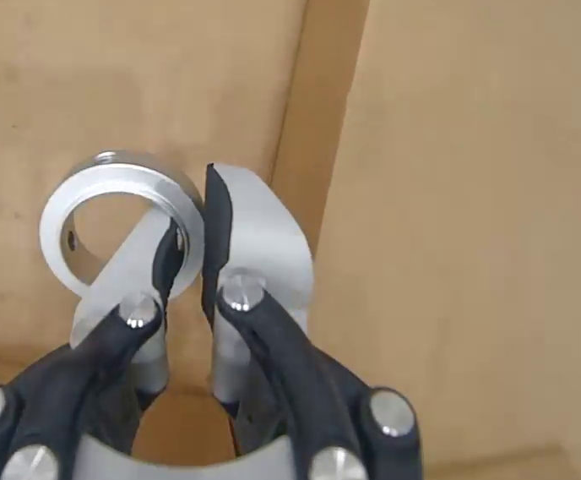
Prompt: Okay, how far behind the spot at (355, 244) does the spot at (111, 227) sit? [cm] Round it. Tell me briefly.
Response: Roughly 4 cm.

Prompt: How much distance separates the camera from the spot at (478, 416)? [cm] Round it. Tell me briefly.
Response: 20 cm, roughly.

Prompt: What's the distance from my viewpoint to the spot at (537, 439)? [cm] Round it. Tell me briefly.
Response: Approximately 22 cm.

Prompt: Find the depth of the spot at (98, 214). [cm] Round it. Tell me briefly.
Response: Roughly 18 cm.

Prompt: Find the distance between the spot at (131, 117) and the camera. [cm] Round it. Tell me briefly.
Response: It's about 18 cm away.

